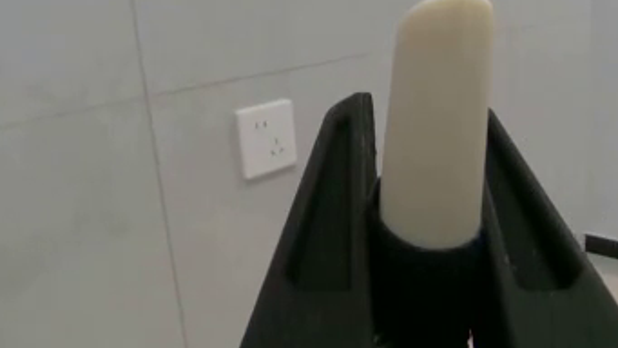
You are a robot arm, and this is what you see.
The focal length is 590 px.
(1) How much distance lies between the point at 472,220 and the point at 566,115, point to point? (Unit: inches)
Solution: ~51 in.
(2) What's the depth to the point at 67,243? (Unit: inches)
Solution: ~23 in.
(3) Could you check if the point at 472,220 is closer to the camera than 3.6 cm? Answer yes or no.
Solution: No.
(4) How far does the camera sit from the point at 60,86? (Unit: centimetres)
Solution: ~55 cm.
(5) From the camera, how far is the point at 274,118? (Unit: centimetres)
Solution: ~73 cm.
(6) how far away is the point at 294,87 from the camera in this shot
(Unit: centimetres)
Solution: ~74 cm.
